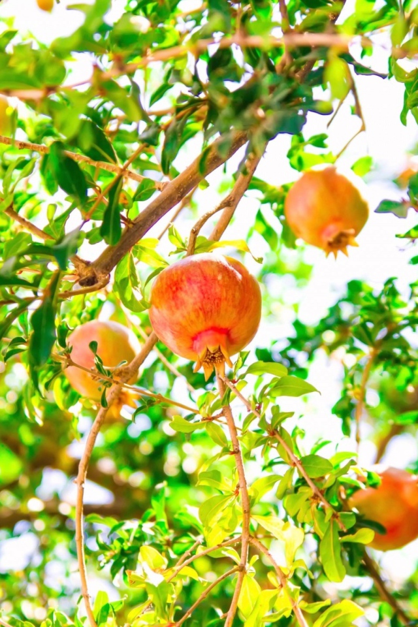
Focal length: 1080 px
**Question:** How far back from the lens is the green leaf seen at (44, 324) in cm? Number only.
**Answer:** 74

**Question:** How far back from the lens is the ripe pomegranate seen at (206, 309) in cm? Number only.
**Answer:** 85

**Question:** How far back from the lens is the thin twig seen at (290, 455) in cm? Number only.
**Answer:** 89

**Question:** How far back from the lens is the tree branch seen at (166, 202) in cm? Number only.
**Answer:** 86

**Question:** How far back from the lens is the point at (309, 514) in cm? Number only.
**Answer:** 96

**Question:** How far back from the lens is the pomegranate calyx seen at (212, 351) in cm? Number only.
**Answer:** 86

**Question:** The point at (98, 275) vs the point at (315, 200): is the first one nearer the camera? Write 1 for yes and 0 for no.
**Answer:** 1

